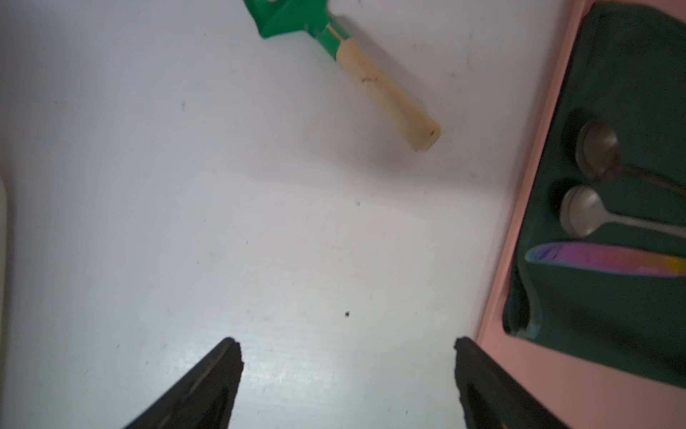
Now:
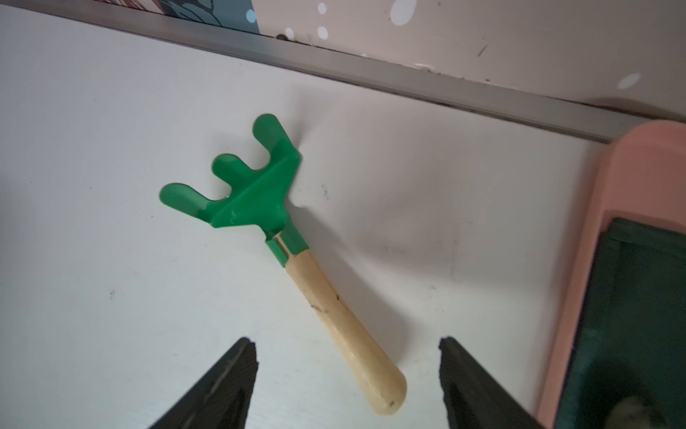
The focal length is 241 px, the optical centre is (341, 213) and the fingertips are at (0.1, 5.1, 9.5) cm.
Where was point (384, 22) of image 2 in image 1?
out of view
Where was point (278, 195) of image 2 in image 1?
[320, 1]
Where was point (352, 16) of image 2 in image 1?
out of view
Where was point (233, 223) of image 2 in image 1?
[287, 26]
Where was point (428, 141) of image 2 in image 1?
out of view
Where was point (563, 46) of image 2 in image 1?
out of view
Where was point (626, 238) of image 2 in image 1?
[605, 10]
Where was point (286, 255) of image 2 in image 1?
[338, 40]
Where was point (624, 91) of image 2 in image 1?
out of view
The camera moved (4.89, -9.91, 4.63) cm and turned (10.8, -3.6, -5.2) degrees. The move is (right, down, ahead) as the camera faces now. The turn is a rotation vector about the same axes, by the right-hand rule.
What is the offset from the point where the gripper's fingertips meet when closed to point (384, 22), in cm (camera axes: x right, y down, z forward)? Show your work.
In image 1: out of view, so can't triangulate
Estimated depth ~ 17.4 cm
Right of the camera ~ 3.1 cm
Down from the camera ~ -12.9 cm
Offset = (right, down, depth) - fingertips = (3.1, -12.9, 17.4) - (0.1, 5.1, 9.5) = (3.0, -18.0, 7.9) cm
Between the fingers? no
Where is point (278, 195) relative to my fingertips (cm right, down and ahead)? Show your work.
In image 1: (320, 1)
Lens distortion: small, but non-square pixels can throw off triangulation
Estimated depth ~ 15.2 cm
Right of the camera = (x - centre x) * depth / focal length = (278 - 341) * 15.2 / 241 = -4.0 cm
Down from the camera = (y - centre y) * depth / focal length = (195 - 213) * 15.2 / 241 = -1.1 cm
Offset = (right, down, depth) - fingertips = (-4.0, -1.1, 15.2) - (0.1, 5.1, 9.5) = (-4.1, -6.2, 5.7) cm
Between the fingers? no
